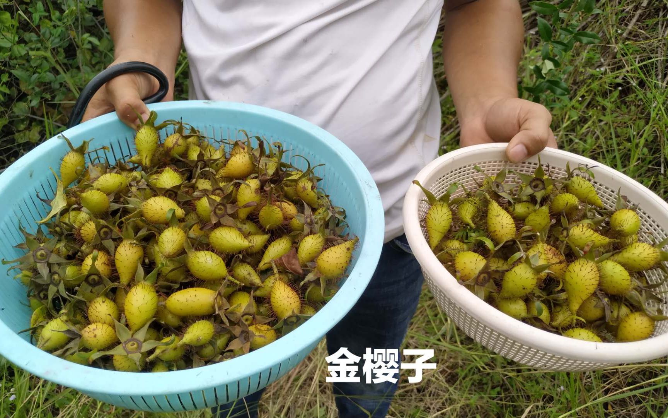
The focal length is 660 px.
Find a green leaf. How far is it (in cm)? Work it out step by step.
Pixel: (57, 200)
Opposite edges: (46, 221), (59, 179)
Apparent size = √((59 - 46)² + (221 - 179)²) = 44 px
Physical size ≈ 3.1 cm
Depth = focal length × physical size / apparent size = 660 × 3.1 / 44 = 46.5 cm
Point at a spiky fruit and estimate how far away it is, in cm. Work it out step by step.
Pixel: (580, 281)
Opposite edges: (572, 312), (586, 259)
Apparent size = √((586 - 572)² + (312 - 259)²) = 55 px
Physical size ≈ 3.7 cm
Depth = focal length × physical size / apparent size = 660 × 3.7 / 55 = 44.4 cm
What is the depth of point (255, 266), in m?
0.461
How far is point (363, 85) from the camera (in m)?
0.516
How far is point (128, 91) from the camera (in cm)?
49.0
